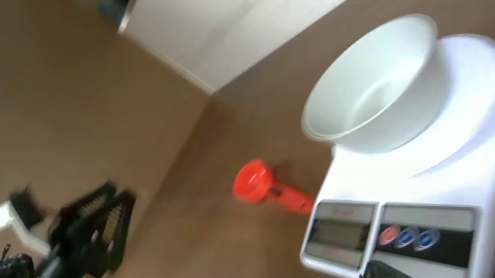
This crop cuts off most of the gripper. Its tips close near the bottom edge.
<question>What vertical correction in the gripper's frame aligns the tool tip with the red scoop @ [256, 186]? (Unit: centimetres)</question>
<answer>Down by 16.3 cm</answer>
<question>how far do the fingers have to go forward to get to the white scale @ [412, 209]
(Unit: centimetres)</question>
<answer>13.2 cm</answer>
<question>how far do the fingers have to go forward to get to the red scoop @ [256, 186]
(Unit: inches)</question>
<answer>12.9 in</answer>
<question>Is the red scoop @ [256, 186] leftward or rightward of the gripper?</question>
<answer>Right</answer>
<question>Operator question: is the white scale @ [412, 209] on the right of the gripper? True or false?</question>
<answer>True</answer>
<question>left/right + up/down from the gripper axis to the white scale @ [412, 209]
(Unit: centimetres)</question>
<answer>Right by 15.3 cm and down by 6.8 cm</answer>
